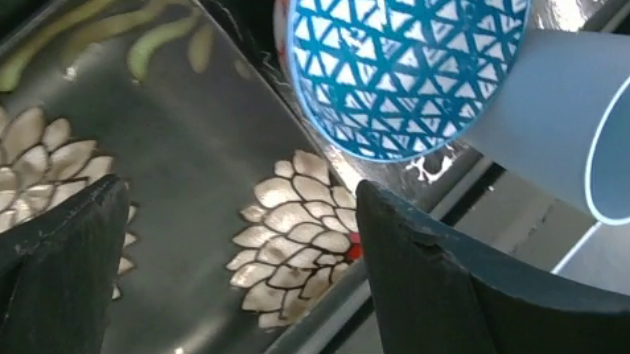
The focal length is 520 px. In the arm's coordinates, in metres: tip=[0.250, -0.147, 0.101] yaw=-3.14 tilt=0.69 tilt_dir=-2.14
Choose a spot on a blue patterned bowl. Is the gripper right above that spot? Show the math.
Blue patterned bowl: at (411, 0)
Going straight down, the gripper lands at: (167, 113)
Gap right in the picture: about 0.118 m
Gap up in the picture: about 0.046 m
Picture right, in the arm's axes = (cos(yaw), sin(yaw)) = (cos(-3.14), sin(-3.14)) = (-1.000, -0.002)
Picture up, in the arm's axes = (-sin(yaw), cos(yaw)) = (0.002, -1.000)
Move = gap right * picture right + gap up * picture up = 0.118 * (-1.000, -0.002) + 0.046 * (0.002, -1.000) = (-0.118, -0.046) m
Goal = tip + move = (0.250, -0.147) + (-0.118, -0.046) = (0.132, -0.193) m
Length of the move = sqrt((-0.118)^2 + (-0.046)^2) = 0.127 m
Lined up (within 0.02 m)? 0.127 >= 0.02, so no
